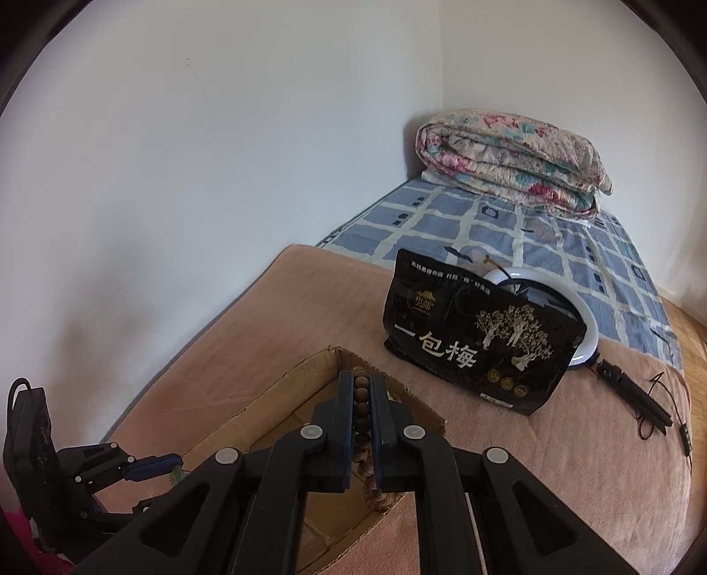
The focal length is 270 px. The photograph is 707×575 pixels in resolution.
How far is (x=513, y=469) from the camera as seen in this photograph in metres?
0.058

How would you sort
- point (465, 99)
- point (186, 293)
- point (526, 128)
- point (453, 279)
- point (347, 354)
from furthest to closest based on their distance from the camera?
point (465, 99) → point (526, 128) → point (186, 293) → point (347, 354) → point (453, 279)

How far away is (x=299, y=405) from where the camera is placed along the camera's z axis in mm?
320

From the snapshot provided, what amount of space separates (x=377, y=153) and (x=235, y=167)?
0.511 meters

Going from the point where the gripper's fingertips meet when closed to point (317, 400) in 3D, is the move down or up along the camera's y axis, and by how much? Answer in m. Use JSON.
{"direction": "down", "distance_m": 0.079}

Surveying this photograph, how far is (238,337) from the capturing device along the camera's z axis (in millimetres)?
412

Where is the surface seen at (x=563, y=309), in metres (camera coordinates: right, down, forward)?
(0.408, 0.004, 0.419)

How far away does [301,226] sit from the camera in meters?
0.586

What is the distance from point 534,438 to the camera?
0.260 metres

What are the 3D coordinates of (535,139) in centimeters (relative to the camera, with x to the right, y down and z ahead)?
(58.3, -54.3, 60.8)

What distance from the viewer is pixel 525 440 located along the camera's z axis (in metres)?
0.261

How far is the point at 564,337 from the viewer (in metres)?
0.221

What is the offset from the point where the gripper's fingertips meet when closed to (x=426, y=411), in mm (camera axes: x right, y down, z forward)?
(70, 67, 122)

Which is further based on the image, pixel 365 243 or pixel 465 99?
pixel 465 99

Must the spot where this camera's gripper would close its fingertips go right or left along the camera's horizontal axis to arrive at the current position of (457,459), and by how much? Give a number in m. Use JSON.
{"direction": "right", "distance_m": 0.031}

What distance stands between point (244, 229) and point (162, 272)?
172 millimetres

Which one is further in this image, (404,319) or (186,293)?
(186,293)

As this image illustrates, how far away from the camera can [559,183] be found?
2.193 ft

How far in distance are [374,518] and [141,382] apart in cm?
41.3

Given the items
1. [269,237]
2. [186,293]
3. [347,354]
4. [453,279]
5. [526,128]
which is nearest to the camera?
[453,279]

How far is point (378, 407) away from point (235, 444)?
253mm

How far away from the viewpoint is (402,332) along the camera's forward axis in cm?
33.9

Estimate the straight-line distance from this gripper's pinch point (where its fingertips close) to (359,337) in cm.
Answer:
27.5

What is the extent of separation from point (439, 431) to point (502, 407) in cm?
12.4

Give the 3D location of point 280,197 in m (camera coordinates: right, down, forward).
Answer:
(-0.149, -0.219, 0.501)

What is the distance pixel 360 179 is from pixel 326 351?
584 mm

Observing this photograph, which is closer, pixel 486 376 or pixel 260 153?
pixel 486 376
